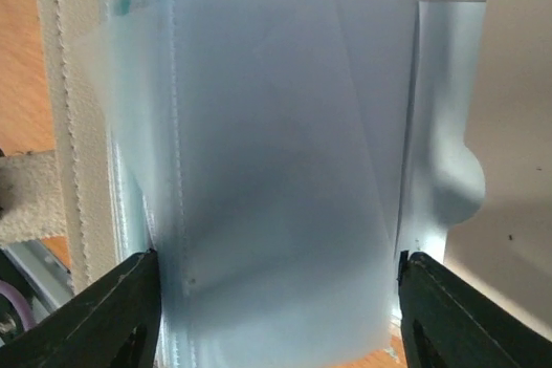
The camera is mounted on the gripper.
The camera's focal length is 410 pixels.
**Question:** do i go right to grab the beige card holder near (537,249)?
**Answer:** yep

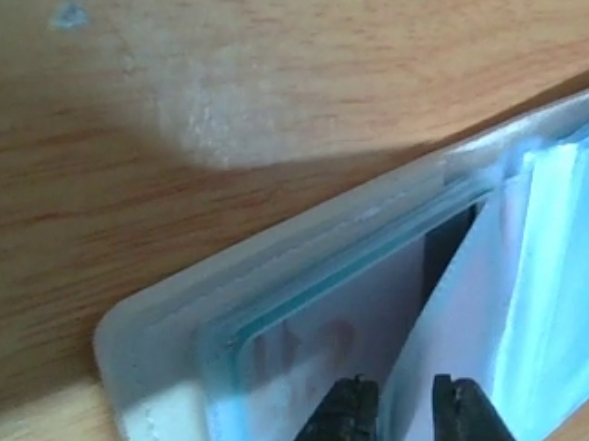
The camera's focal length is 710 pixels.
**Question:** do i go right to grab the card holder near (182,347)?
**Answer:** nope

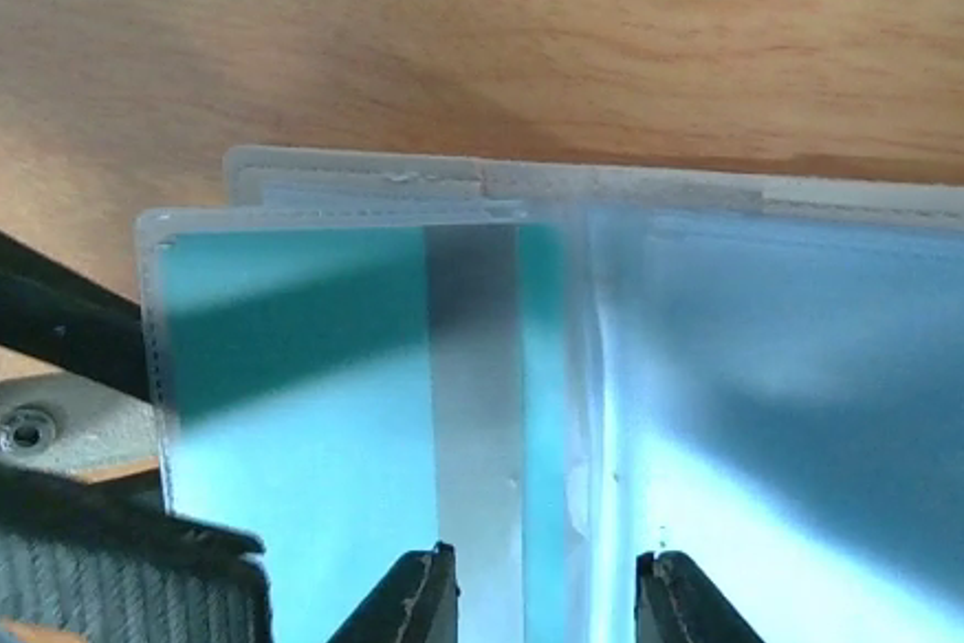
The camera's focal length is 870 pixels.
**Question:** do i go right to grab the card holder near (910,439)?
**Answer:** yep

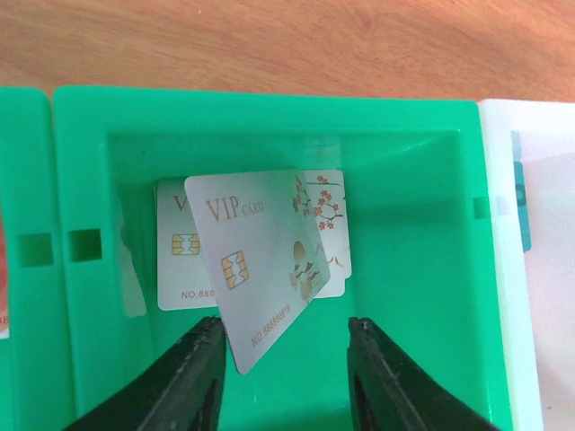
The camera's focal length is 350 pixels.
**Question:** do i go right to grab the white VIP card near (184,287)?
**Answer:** nope

